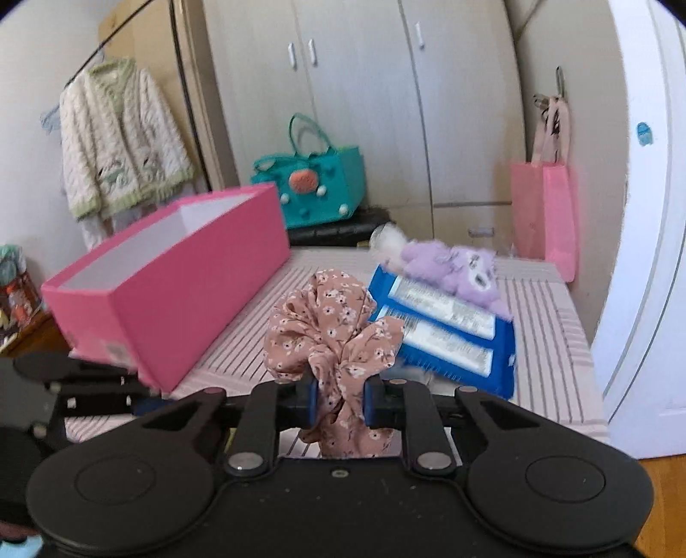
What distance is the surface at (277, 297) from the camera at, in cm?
37.5 cm

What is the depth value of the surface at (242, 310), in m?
0.361 m

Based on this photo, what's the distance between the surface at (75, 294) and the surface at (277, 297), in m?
0.229 m

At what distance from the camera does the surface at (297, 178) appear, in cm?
87.6 cm

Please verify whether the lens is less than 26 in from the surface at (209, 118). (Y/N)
N

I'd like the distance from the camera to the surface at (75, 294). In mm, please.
212 mm

